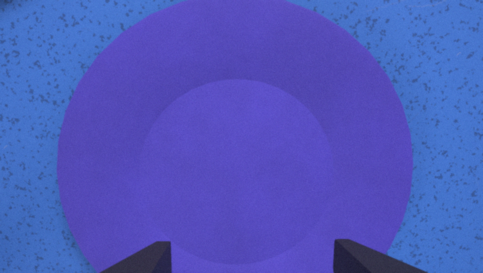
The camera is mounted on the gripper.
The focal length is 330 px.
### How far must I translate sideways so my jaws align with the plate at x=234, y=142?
0.006 m to the left.

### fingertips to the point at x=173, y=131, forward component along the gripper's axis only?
Roughly 0.087 m.

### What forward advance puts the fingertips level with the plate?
Roughly 0.087 m.

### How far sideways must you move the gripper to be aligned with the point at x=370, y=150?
0.080 m to the right.

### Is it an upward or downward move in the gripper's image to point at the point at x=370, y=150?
Up.

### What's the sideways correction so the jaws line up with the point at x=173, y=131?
0.046 m to the left.

